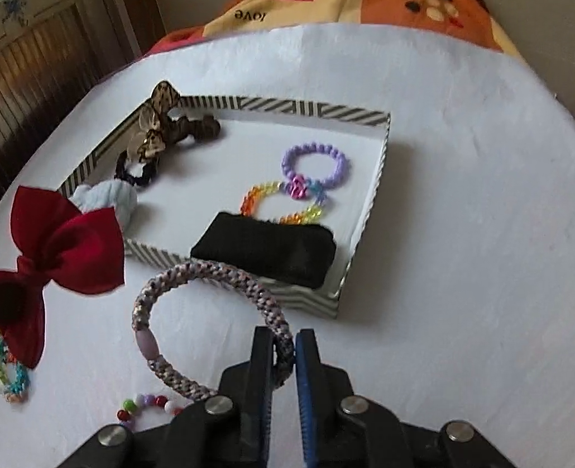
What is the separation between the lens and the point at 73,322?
25.7 centimetres

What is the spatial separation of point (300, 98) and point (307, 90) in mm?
15

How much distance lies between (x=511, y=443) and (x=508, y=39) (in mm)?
612

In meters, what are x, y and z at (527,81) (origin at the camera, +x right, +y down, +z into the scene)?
(0.356, -0.230, 0.379)

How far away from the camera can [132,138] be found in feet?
1.372

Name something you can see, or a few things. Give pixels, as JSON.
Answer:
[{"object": "braided band", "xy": [204, 281]}]

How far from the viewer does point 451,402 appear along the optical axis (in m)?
0.192

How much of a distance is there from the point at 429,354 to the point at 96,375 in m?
0.255

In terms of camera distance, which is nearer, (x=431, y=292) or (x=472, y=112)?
(x=431, y=292)

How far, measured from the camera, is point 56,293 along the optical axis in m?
0.279

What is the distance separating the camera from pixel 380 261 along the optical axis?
0.884ft

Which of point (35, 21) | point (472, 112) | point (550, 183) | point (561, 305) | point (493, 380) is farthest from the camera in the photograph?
point (35, 21)

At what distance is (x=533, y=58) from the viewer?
1.929 ft

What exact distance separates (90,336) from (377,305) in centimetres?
23.8

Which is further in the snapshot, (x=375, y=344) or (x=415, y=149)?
(x=415, y=149)

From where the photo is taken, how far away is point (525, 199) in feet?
0.973

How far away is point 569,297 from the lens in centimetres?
22.4

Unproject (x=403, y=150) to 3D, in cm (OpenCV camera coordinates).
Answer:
(12.8, -9.3, 35.5)
